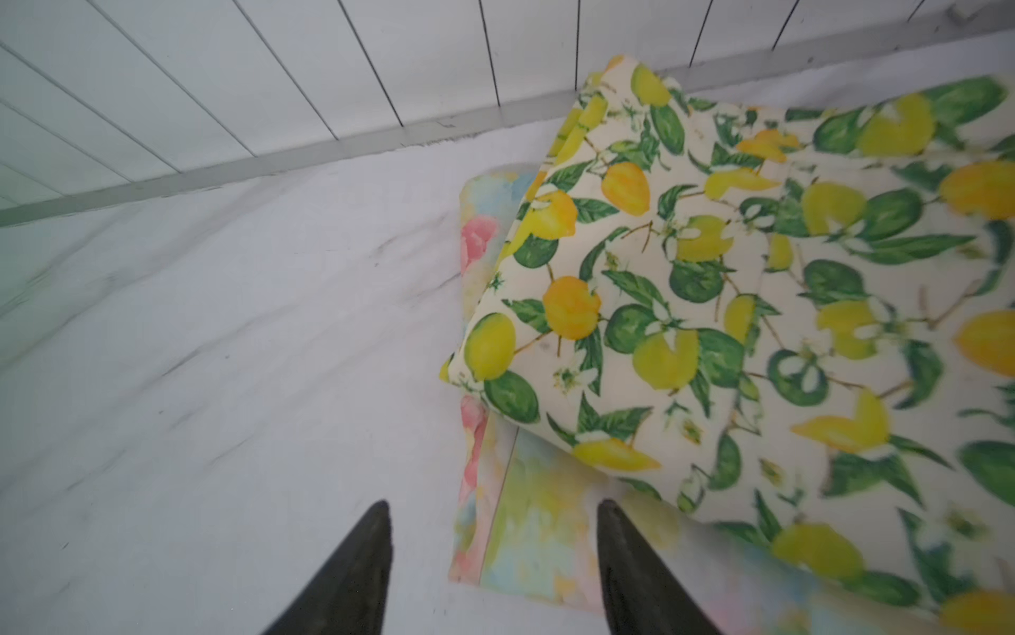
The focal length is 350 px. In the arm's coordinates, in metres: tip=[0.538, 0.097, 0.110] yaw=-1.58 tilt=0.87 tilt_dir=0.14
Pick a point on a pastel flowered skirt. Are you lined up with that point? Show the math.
Pastel flowered skirt: at (527, 544)
Where the gripper would land if it went straight down: (513, 501)
Gap right in the image ≈ 0.006 m
Gap up in the image ≈ -0.015 m
Image right, in the arm's axes = (cos(yaw), sin(yaw)) = (cos(-1.58), sin(-1.58)) = (-0.009, -1.000)
Image up, in the arm's axes = (-sin(yaw), cos(yaw)) = (1.000, -0.009)
Move = gap right × image right + gap up × image up = 0.006 × (-0.009, -1.000) + (-0.015) × (1.000, -0.009) = (-0.015, -0.006) m
New position = tip + move = (0.538, 0.097) + (-0.015, -0.006) = (0.523, 0.091) m
Distance to move = √((-0.015)² + (-0.006)²) = 0.016 m
Lined up (within 0.02 m)? 0.016 < 0.02, so yes
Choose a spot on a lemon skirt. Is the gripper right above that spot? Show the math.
Lemon skirt: at (769, 307)
Where the gripper would land if it went straight down: (513, 501)
Gap right in the image ≈ 0.103 m
Gap up in the image ≈ 0.064 m
Image right, in the arm's axes = (cos(yaw), sin(yaw)) = (cos(-1.58), sin(-1.58)) = (-0.009, -1.000)
Image up, in the arm's axes = (-sin(yaw), cos(yaw)) = (1.000, -0.009)
Move = gap right × image right + gap up × image up = 0.103 × (-0.009, -1.000) + 0.064 × (1.000, -0.009) = (0.063, -0.104) m
New position = tip + move = (0.538, 0.097) + (0.063, -0.104) = (0.601, -0.007) m
Distance to move = √(0.063² + (-0.104)²) = 0.122 m
Lined up (within 0.02 m)? 0.122 ≥ 0.02, so no
